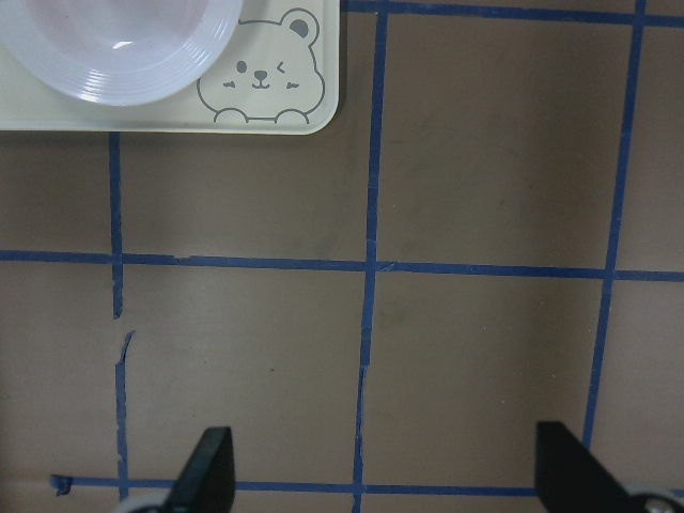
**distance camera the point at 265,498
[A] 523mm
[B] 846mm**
[A] 523mm

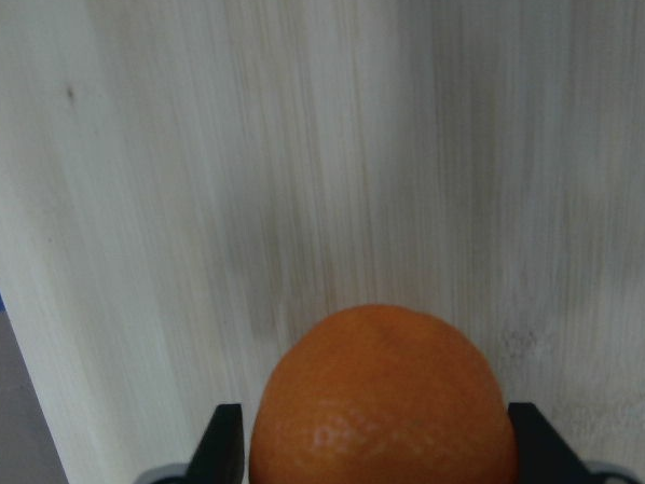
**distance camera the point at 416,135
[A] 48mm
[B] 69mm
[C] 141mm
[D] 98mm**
[C] 141mm

